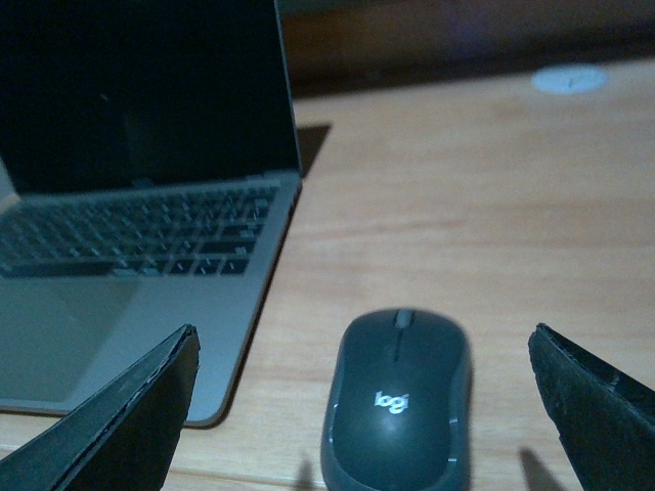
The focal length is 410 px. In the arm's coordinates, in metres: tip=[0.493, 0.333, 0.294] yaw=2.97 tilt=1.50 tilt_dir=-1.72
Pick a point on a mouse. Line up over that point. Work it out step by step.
Mouse: at (396, 401)
Spot straight below the gripper: (389, 474)
Error right in the image ≈ 0.006 m
Error up in the image ≈ 0.023 m
Image right, in the arm's axes = (cos(yaw), sin(yaw)) = (cos(2.97), sin(2.97)) = (-0.985, 0.171)
Image up, in the arm's axes = (-sin(yaw), cos(yaw)) = (-0.171, -0.985)
Move = error right × image right + error up × image up = 0.006 × (-0.985, 0.171) + 0.023 × (-0.171, -0.985) = (-0.010, -0.022) m
New position = tip + move = (0.493, 0.333) + (-0.010, -0.022) = (0.483, 0.311) m
Length of the move = √((-0.010)² + (-0.022)²) = 0.024 m
Already lined up (within 0.02 m)? 0.024 ≥ 0.02, so no
